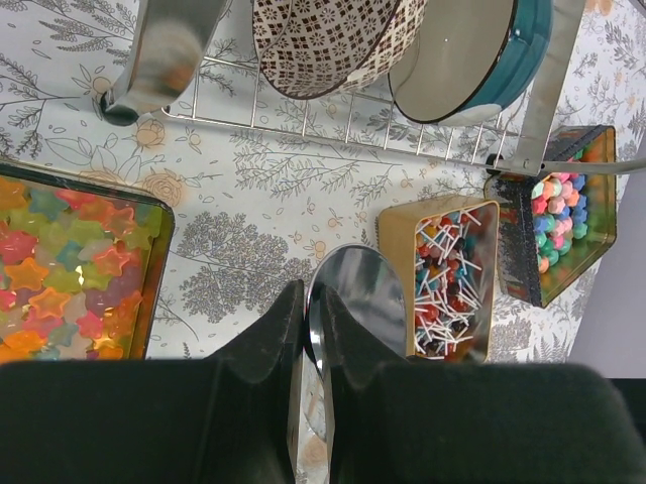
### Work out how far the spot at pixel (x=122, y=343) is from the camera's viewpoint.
27.5 cm.

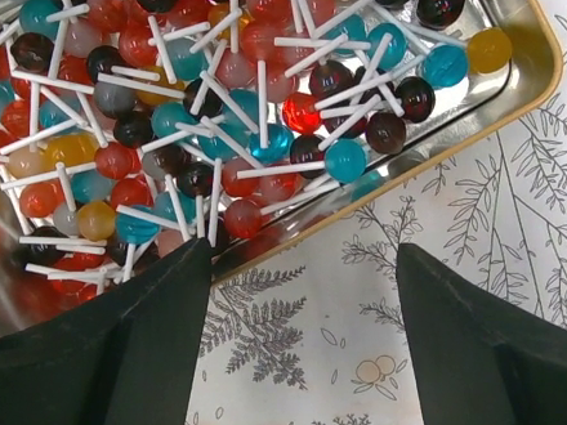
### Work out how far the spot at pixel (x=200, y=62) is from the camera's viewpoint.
16.5 cm.

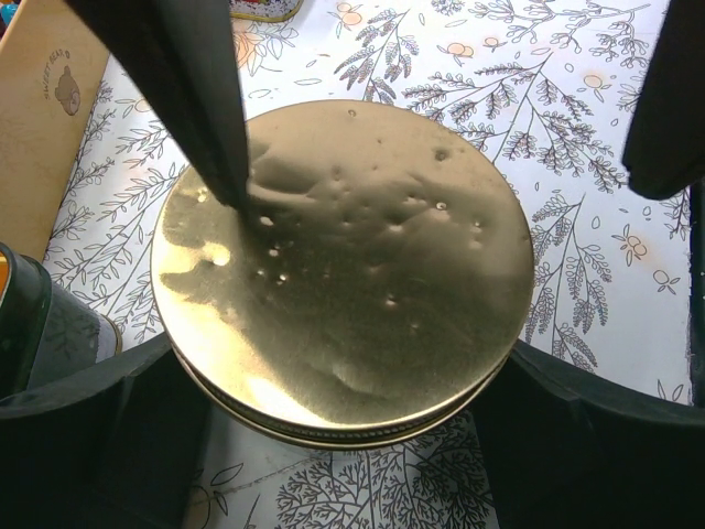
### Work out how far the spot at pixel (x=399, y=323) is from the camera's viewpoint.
8.4 cm.

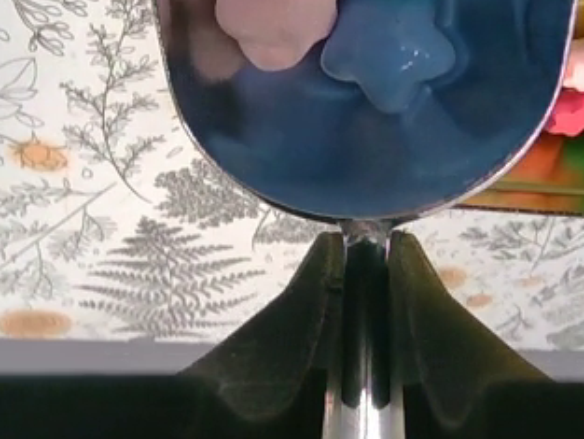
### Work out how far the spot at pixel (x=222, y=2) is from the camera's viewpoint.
10.7 cm.

